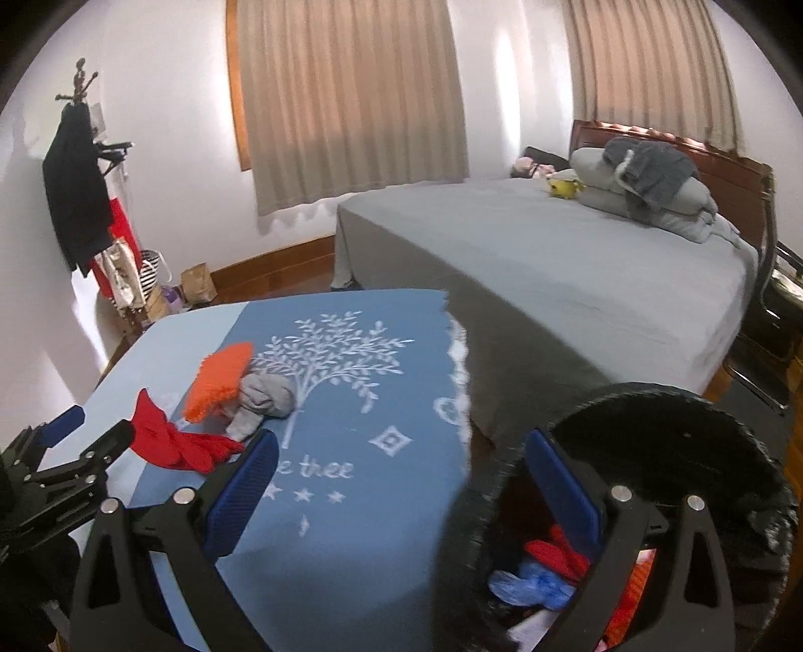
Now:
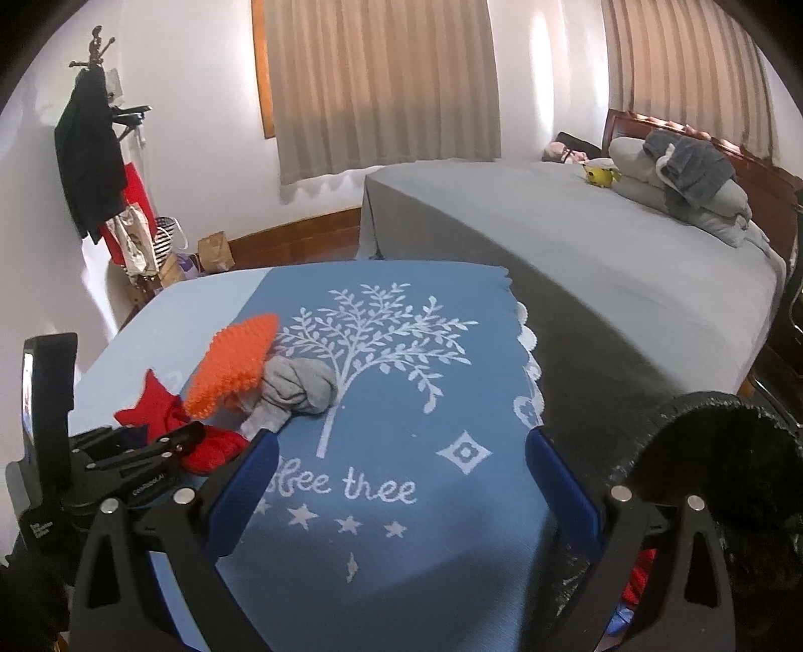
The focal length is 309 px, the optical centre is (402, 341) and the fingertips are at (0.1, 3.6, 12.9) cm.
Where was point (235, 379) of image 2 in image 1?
[220, 391]
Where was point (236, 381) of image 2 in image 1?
[221, 393]
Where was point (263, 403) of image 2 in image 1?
[241, 410]
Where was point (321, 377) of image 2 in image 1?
[283, 387]
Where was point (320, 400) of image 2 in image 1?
[283, 404]
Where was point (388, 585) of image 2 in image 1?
[330, 537]
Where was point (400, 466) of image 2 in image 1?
[342, 452]
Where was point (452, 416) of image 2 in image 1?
[384, 414]
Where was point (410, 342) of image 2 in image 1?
[356, 360]
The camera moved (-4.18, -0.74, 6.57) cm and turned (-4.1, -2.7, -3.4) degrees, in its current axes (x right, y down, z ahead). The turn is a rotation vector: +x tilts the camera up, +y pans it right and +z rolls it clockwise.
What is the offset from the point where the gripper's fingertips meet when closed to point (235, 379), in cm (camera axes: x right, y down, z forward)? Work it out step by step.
Same point in image 1: (220, 391)
Lens distortion: too large to triangulate
Depth ≈ 17.0 cm
Right of the camera ≈ -10.3 cm
Down from the camera ≈ 2.3 cm
From the fingertips = (right, down, depth) - fingertips = (-10.3, 2.3, 17.0) - (0.1, 3.6, 12.9) = (-10.4, -1.3, 4.1) cm
Would the fingertips close on that exact spot? no
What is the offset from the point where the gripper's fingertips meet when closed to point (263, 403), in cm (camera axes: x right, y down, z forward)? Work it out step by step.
Same point in image 1: (241, 410)
Lens distortion: too large to triangulate
Depth ≈ 19.6 cm
Right of the camera ≈ -9.7 cm
Down from the camera ≈ 4.3 cm
From the fingertips = (right, down, depth) - fingertips = (-9.7, 4.3, 19.6) - (0.1, 3.6, 12.9) = (-9.8, 0.7, 6.7) cm
Would the fingertips close on that exact spot? no
